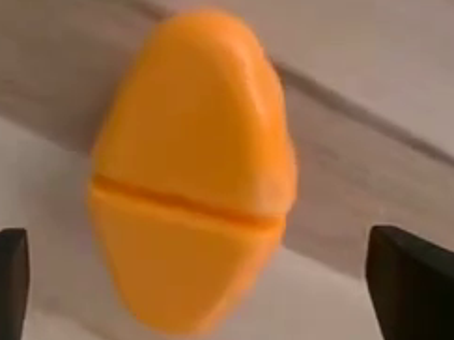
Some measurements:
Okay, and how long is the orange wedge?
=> Best guess, 2.8 inches.
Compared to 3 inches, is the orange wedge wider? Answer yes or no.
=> no
